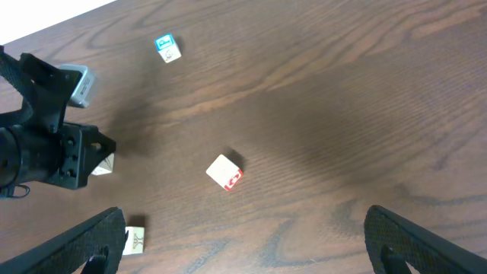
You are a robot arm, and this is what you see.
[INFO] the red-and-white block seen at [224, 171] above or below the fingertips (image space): Above.
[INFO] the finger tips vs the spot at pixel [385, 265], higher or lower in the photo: Higher.
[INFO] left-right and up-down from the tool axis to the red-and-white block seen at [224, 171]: 2.2 centimeters to the left, 9.3 centimeters down.
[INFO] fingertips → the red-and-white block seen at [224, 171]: 20.6 centimeters.
